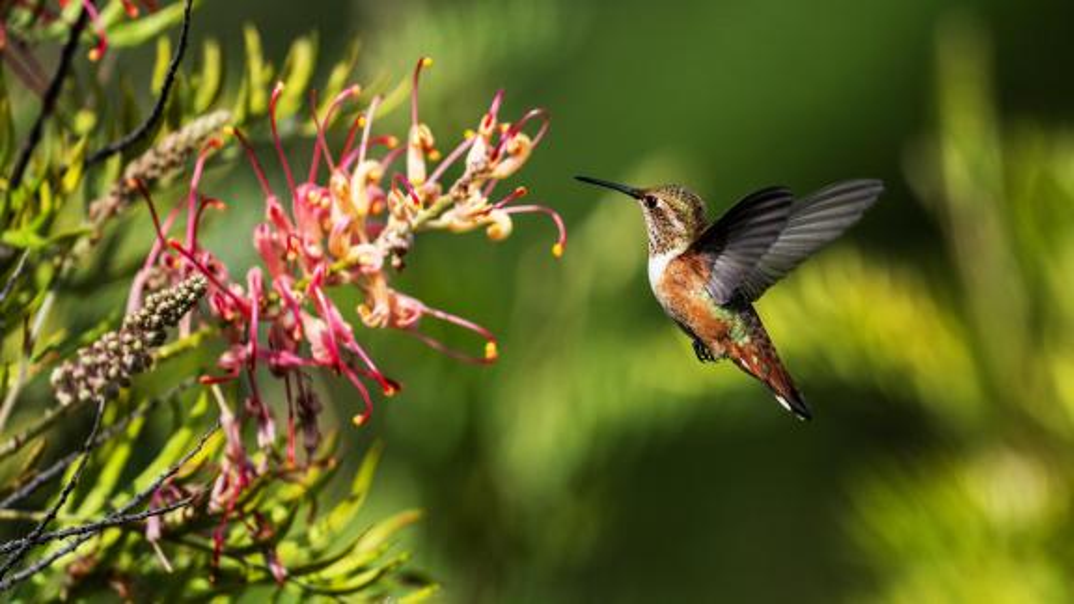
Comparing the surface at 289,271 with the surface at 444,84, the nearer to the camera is the surface at 289,271.
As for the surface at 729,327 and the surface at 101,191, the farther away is the surface at 729,327.
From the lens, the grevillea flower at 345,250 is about 527 mm away.
